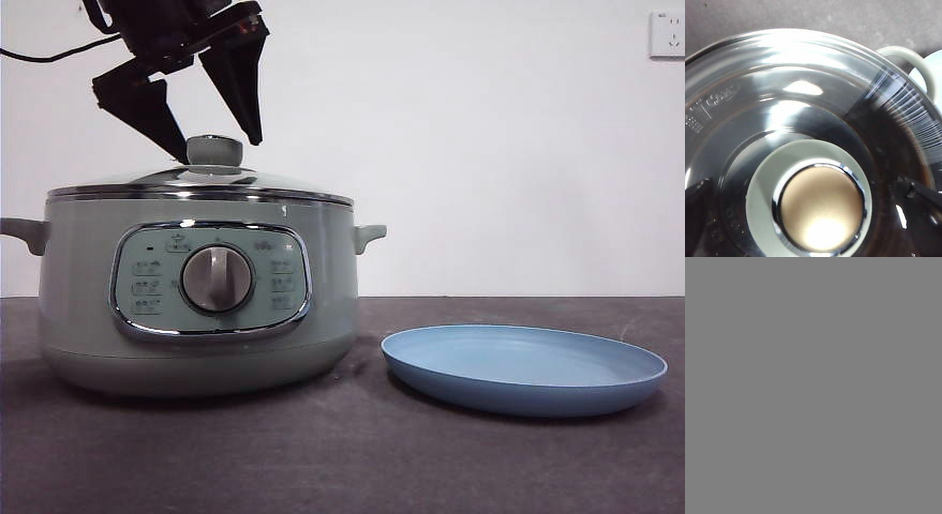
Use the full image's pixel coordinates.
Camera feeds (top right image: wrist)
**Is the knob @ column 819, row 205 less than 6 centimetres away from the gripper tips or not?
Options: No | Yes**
Yes

